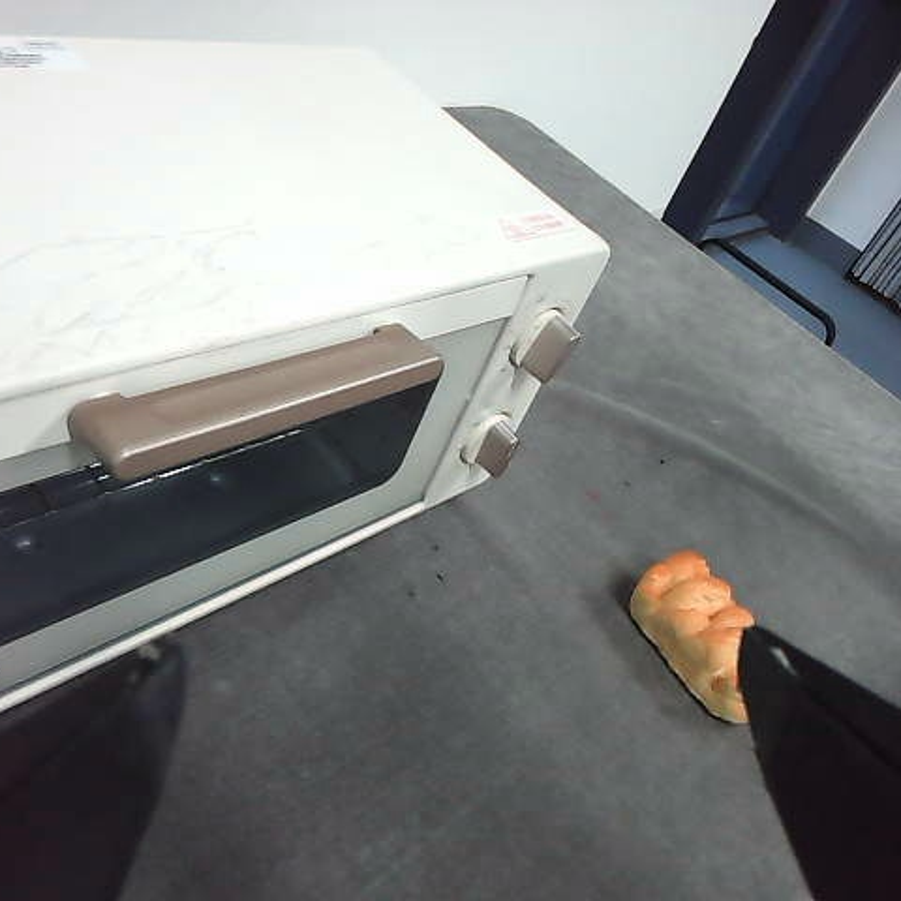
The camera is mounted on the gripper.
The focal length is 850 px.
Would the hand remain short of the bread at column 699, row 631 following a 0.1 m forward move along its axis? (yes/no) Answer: Yes.
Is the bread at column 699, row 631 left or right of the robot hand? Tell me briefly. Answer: Right for the bread at column 699, row 631.
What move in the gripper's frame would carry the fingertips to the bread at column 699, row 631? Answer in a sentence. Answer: It's 0.137 m right, 0.205 m down and 0.329 m forward in the gripper's frame.
